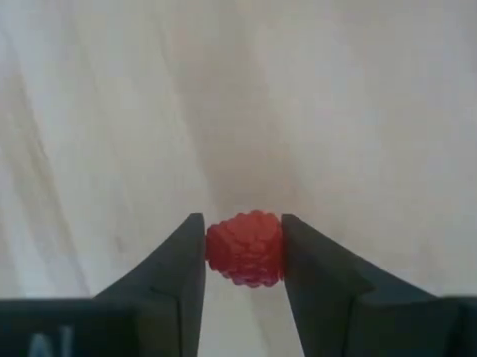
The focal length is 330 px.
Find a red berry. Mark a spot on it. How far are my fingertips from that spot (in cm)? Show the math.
Where the fingertips would meet: at (251, 231), depth ≈ 10.9 cm
Red berry: at (245, 248), depth ≈ 8.9 cm
Forward = object depth - fingertip depth = 8.9 - 10.9 = -2.0 cm
Right of the fingertips ≈ -0.4 cm
Down from the fingertips ≈ 0.1 cm
Straight-line distance = sqrt(forward^2 + right^2 + down^2) = sqrt((-2.0)^2 + (-0.4)^2 + 0.1^2) = 2.0 cm
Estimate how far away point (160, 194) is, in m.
0.19
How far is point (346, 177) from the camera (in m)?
0.16
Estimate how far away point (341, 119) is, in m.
0.16
